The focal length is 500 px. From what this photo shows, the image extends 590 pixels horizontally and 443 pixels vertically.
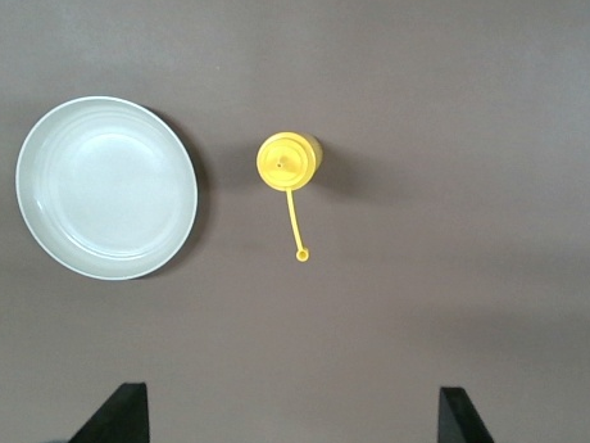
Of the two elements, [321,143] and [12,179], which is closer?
[321,143]

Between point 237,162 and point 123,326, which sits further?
point 123,326

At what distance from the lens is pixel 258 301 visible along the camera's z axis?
22.56 inches

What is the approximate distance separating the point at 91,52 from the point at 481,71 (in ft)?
1.36

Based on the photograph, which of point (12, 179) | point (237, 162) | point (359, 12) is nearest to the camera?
point (359, 12)

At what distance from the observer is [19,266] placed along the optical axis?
0.60 m

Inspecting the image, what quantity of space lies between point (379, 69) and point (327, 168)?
11.7 cm

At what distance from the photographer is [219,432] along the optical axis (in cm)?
61.0

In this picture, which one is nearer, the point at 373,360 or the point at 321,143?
the point at 321,143

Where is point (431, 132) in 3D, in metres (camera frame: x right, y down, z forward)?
(0.145, -0.094, 0.517)

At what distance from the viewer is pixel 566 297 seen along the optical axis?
53.1 centimetres

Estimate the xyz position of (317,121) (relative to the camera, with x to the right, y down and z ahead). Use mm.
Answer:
(25, -107, 529)

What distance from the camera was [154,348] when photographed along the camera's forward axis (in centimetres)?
60.0

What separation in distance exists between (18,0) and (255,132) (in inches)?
11.36

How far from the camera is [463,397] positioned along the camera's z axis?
0.13m

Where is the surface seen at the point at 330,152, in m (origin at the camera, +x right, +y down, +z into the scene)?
(0.039, -0.075, 0.533)

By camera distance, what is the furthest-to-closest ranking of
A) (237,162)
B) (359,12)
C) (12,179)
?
(12,179) → (237,162) → (359,12)

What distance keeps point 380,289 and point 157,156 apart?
0.29 m

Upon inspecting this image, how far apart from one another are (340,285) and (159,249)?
0.674ft

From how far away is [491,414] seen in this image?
1.858 feet

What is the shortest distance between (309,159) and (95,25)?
1.013 ft

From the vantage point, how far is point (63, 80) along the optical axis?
0.55m

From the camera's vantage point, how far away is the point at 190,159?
1.812ft
